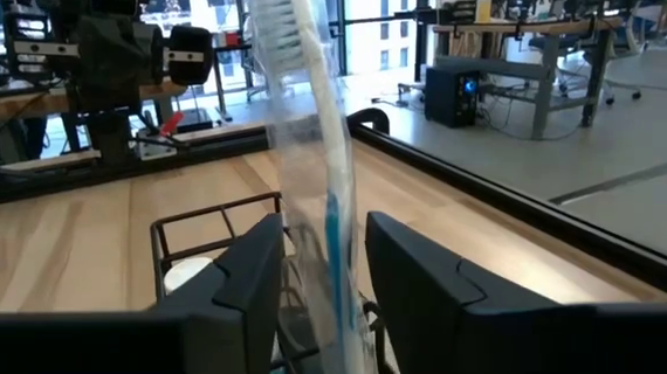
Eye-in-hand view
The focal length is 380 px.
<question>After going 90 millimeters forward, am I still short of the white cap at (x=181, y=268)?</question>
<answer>No.</answer>
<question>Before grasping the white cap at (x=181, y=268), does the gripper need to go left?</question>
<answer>Yes.</answer>
